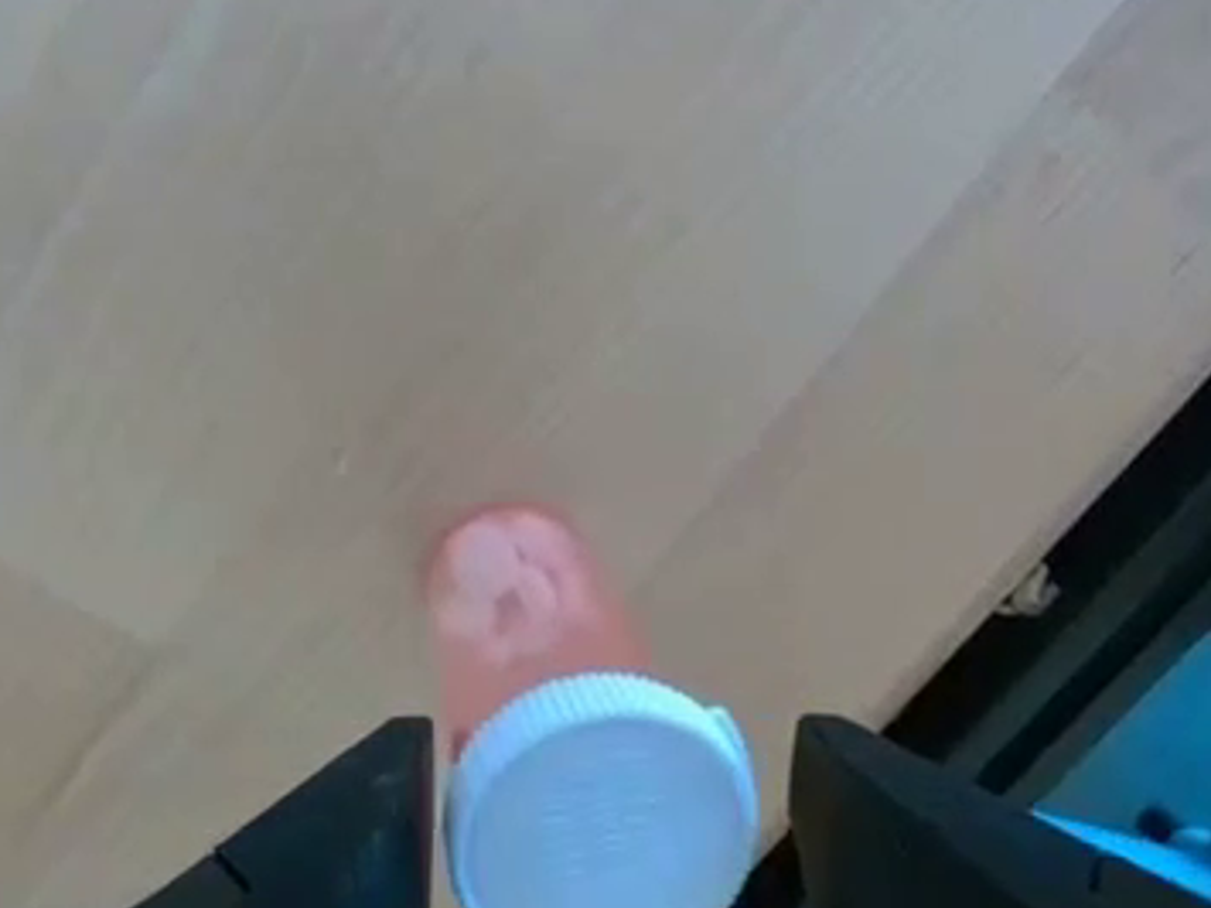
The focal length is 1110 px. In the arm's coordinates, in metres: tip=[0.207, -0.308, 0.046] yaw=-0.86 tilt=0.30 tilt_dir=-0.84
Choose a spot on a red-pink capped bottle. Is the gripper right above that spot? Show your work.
Red-pink capped bottle: at (571, 807)
Going straight down, the gripper lands at: (598, 774)
Offset right in the picture ~ -0.009 m
Offset up in the picture ~ 0.008 m (measured parallel to the ground, though from here the point appears below the landing spot)
Picture right, in the arm's axes = (cos(yaw), sin(yaw)) = (cos(-0.86), sin(-0.86)) = (0.652, -0.758)
Picture up, in the arm's axes = (-sin(yaw), cos(yaw)) = (0.758, 0.652)
Move = offset right * picture right + offset up * picture up = -0.009 * (0.652, -0.758) + 0.008 * (0.758, 0.652) = (0.000, 0.012) m
Goal = tip + move = (0.207, -0.308) + (0.000, 0.012) = (0.207, -0.296) m
Length of the move = sqrt(0.000**2 + 0.012**2) = 0.012 m
Lined up (within 0.02 m)? 0.012 < 0.02, so yes
